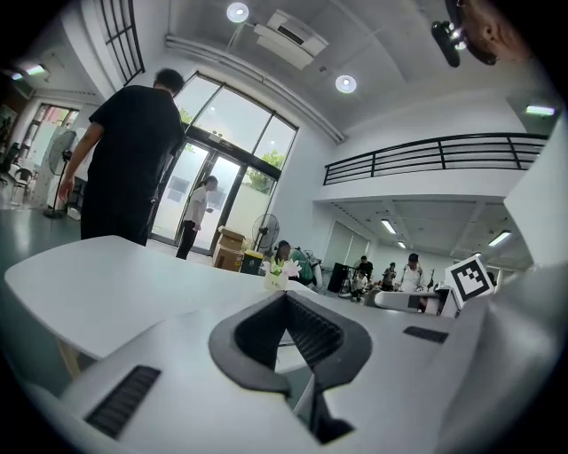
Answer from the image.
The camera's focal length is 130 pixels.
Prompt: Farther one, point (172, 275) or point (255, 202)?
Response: point (255, 202)

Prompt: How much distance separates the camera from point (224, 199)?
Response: 300 cm

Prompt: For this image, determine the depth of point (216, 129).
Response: 269 cm

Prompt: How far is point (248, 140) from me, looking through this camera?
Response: 313 cm

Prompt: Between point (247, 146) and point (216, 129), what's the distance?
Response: 90 cm

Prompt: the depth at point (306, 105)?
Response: 308 cm

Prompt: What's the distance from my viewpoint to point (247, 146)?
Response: 313 cm

